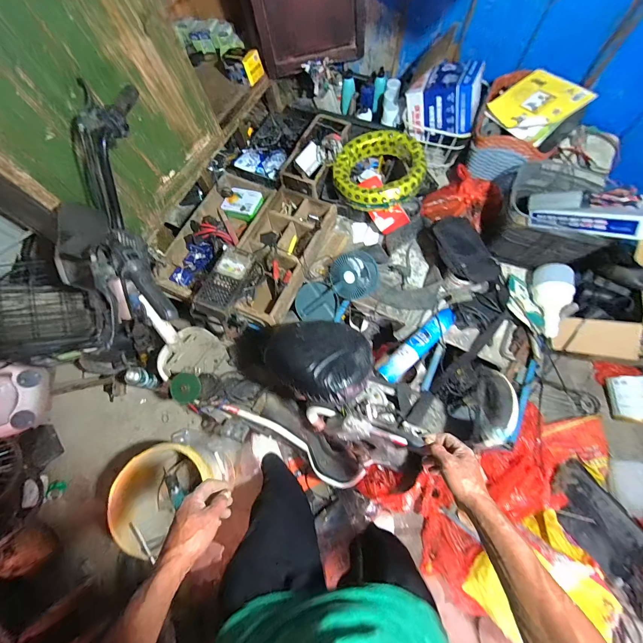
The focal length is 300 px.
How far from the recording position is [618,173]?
1.280 meters

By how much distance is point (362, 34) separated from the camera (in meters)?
1.214

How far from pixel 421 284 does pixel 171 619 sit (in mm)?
1591

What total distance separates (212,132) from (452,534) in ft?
5.707

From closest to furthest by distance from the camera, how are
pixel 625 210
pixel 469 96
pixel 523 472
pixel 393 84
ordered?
pixel 625 210, pixel 469 96, pixel 523 472, pixel 393 84

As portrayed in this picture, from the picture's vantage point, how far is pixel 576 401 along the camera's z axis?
133.2cm

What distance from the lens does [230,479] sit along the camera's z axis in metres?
1.254

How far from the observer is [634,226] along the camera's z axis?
0.790 m

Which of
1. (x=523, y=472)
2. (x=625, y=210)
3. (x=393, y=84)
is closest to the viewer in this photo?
(x=625, y=210)

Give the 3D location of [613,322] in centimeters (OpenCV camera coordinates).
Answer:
(101.5, 0.2, 105.0)

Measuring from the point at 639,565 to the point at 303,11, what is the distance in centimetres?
246.0

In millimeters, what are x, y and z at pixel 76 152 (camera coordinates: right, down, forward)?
(-626, -431, 772)

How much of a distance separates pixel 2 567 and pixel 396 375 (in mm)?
1453

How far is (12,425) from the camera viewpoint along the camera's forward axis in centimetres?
124.9

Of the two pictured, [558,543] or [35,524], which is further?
[35,524]

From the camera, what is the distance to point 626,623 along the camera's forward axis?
3.830ft

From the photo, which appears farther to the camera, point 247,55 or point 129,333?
point 247,55

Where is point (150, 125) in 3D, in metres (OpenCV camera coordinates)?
(-0.518, -0.595, 0.916)

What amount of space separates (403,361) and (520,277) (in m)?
0.578

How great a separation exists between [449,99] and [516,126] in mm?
242

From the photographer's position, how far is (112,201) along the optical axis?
776 millimetres

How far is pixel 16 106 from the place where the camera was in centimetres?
65.7

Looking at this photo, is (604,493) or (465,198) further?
(604,493)
